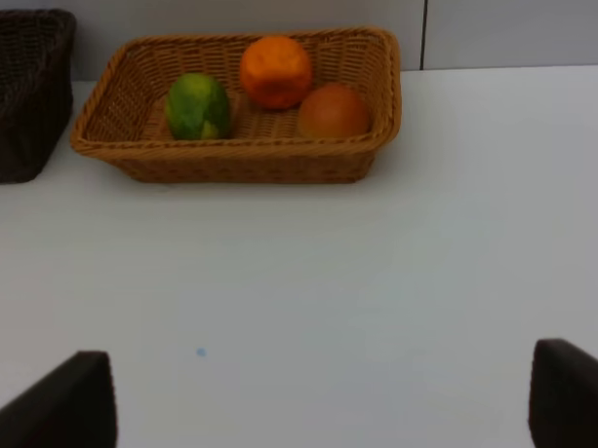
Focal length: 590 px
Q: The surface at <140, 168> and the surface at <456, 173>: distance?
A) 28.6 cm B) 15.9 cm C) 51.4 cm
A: A) 28.6 cm
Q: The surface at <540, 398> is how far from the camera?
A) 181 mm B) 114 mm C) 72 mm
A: B) 114 mm
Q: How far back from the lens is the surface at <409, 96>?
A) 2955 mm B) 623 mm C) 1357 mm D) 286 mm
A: B) 623 mm
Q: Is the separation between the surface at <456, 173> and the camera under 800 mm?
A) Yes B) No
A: A) Yes
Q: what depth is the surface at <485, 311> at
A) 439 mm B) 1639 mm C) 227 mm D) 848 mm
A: A) 439 mm
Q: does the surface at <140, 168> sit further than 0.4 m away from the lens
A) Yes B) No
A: A) Yes
